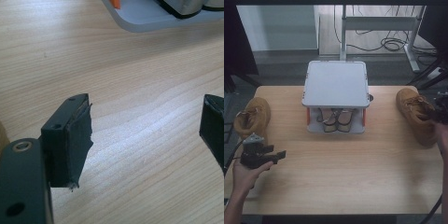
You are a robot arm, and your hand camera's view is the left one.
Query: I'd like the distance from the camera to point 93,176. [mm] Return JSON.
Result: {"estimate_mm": 158}
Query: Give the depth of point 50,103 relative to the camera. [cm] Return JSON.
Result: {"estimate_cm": 18.2}
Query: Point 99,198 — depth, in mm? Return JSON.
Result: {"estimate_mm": 151}
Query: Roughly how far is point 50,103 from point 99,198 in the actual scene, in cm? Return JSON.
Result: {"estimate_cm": 9.0}
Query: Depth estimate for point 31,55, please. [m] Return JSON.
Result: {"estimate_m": 0.204}
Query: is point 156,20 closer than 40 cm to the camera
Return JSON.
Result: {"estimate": true}
